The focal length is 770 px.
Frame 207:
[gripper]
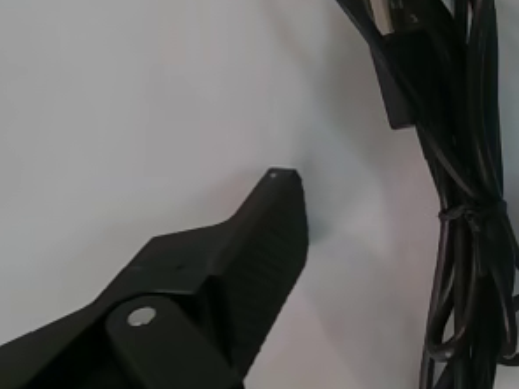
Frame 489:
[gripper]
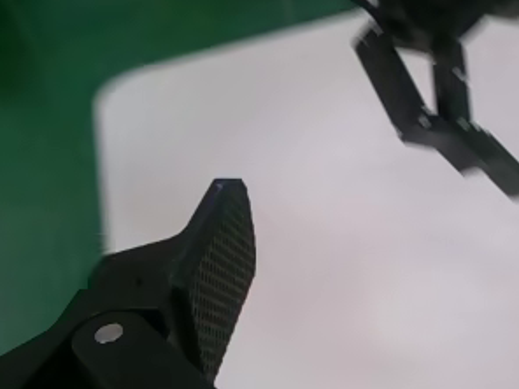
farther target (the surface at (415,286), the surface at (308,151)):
surface at (308,151)
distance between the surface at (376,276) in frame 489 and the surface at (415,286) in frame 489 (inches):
1.2
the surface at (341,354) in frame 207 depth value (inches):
6.7
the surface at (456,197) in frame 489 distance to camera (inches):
23.9
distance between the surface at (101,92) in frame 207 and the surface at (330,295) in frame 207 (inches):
2.5
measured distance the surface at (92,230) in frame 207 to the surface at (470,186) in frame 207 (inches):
3.0
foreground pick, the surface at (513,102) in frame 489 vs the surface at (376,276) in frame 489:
surface at (376,276) in frame 489
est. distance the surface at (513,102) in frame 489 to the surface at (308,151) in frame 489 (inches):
7.7
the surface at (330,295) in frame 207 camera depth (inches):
6.6
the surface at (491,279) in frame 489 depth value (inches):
21.2
